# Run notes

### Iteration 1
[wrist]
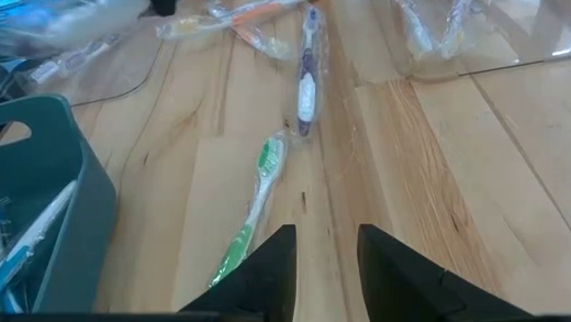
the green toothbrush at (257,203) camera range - 22.8 cm.
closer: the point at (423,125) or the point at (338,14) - The point at (423,125).
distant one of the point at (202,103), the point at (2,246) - The point at (202,103).

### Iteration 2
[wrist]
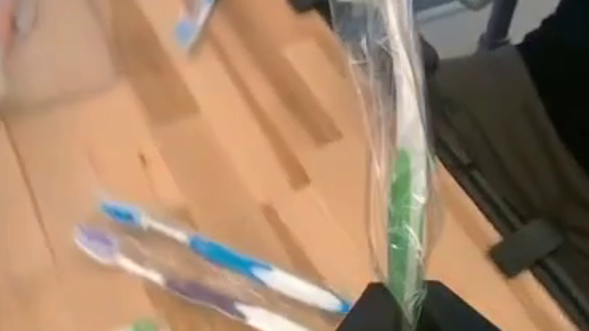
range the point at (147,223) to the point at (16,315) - 9.2 cm.

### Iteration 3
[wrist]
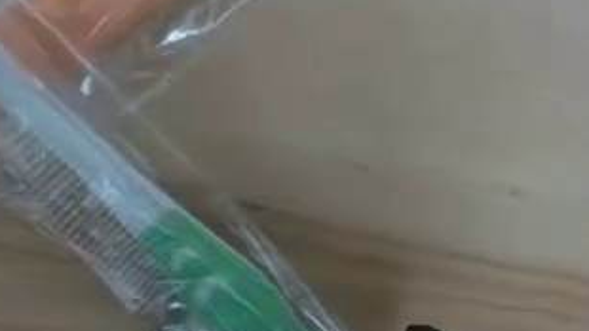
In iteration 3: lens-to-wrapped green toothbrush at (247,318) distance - 9.9 cm.
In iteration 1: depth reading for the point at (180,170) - 27.4 cm.
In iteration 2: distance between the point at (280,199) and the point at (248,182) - 2.8 cm.
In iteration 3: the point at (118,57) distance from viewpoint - 8.0 cm.
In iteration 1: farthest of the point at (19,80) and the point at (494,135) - The point at (19,80).
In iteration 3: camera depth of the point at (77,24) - 7.8 cm.
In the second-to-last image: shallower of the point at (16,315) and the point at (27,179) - The point at (16,315).
